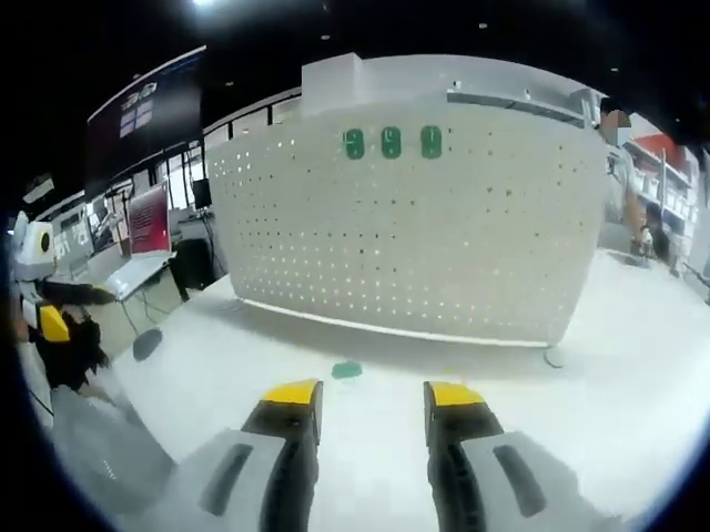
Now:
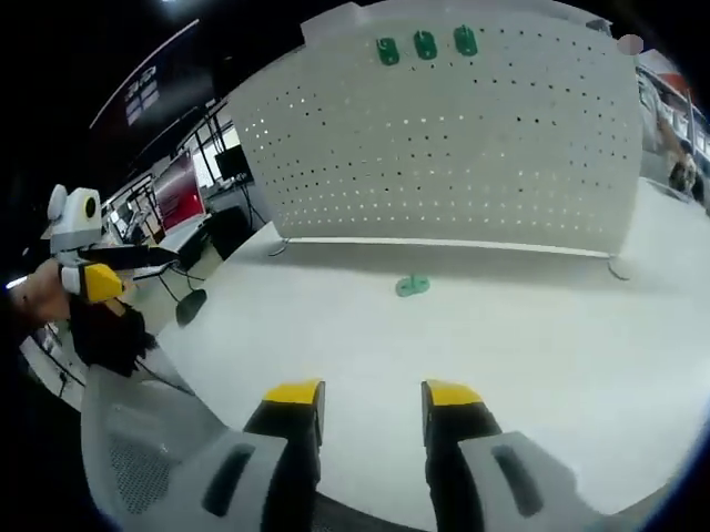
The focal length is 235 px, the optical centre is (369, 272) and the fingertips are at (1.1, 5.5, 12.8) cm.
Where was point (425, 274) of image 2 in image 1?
[360, 361]
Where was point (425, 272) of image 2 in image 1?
[361, 359]
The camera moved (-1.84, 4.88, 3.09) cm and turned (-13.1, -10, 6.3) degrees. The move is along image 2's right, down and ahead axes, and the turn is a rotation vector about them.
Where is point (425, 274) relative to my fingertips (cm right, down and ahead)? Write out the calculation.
In image 1: (360, 361)
Lens distortion: too large to triangulate
Estimated depth ≈ 33.3 cm
Right of the camera ≈ 8.1 cm
Down from the camera ≈ 0.3 cm
Offset = (right, down, depth) - fingertips = (8.1, 0.3, 33.3) - (1.1, 5.5, 12.8) = (7.0, -5.2, 20.5) cm
Between the fingers? no
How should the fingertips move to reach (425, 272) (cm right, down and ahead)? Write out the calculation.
In image 1: (361, 359)
Lens distortion: too large to triangulate
Estimated depth ≈ 33.9 cm
Right of the camera ≈ 8.2 cm
Down from the camera ≈ -0.1 cm
Offset = (right, down, depth) - fingertips = (8.2, -0.1, 33.9) - (1.1, 5.5, 12.8) = (7.1, -5.6, 21.1) cm
Between the fingers? no
